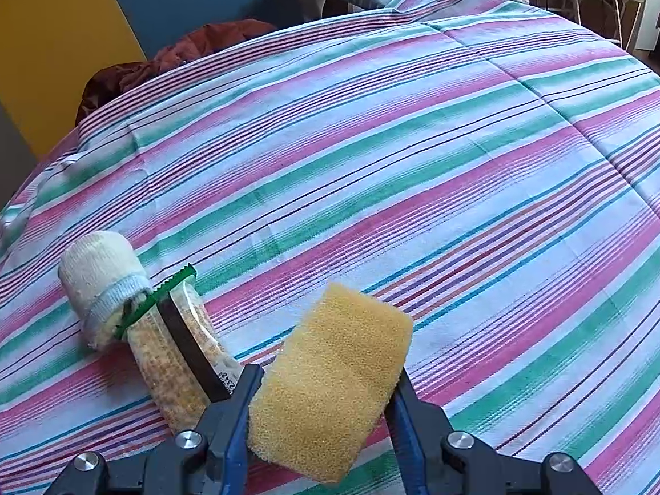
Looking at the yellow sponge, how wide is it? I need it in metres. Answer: 0.037m
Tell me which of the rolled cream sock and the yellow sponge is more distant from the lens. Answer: the rolled cream sock
